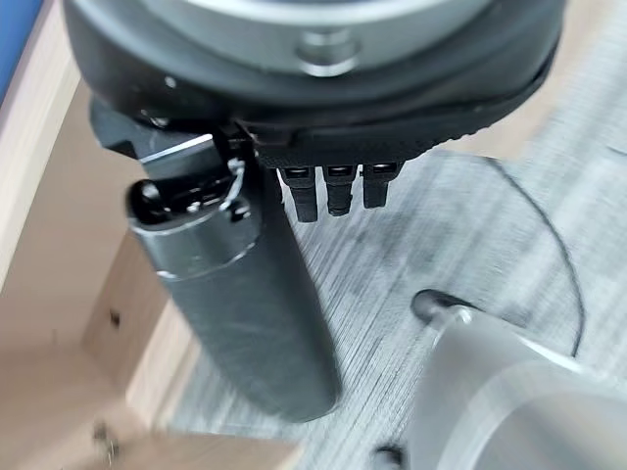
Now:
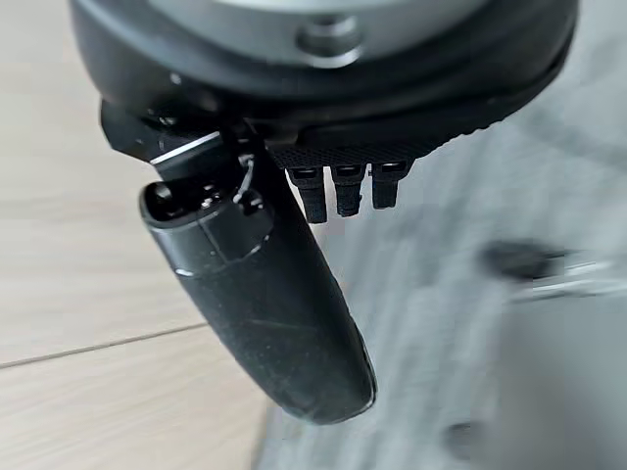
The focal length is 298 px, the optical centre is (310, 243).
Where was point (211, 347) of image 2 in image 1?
hidden
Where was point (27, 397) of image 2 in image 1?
out of view
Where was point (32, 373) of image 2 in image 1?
out of view
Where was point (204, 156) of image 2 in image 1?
on the gripper
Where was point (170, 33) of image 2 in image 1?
on the gripper
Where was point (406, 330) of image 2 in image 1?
hidden
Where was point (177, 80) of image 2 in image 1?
on the gripper
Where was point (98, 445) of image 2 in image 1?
out of view
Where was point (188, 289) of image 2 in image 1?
on the gripper
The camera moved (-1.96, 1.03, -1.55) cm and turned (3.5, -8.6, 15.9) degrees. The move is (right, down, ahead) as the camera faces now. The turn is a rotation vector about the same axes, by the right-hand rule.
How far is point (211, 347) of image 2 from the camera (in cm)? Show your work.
Match in image 1: hidden, so can't triangulate
Depth by eye: about 54.3 cm
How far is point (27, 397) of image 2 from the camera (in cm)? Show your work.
Match in image 1: out of view, so can't triangulate
Depth by eye: about 33.1 cm
